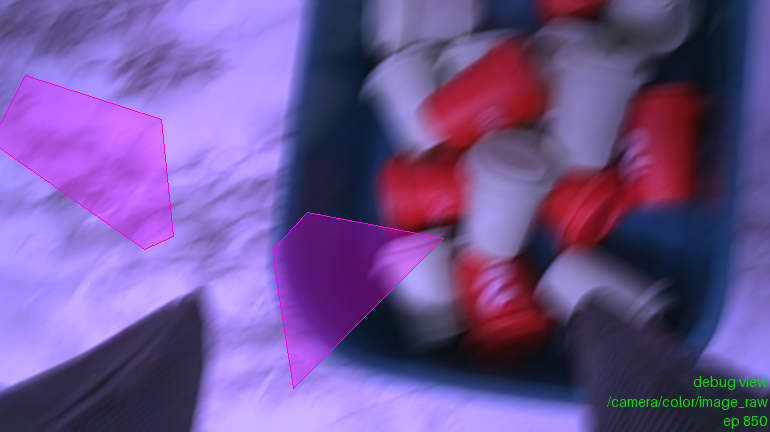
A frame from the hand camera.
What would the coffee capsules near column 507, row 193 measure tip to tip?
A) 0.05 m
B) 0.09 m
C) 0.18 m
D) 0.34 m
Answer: A) 0.05 m
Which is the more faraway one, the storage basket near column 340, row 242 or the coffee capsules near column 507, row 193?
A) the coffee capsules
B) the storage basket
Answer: B) the storage basket
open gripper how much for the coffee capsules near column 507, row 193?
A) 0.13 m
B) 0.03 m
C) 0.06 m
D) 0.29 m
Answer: B) 0.03 m
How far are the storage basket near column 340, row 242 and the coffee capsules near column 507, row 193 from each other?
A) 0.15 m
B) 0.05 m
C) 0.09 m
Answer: C) 0.09 m
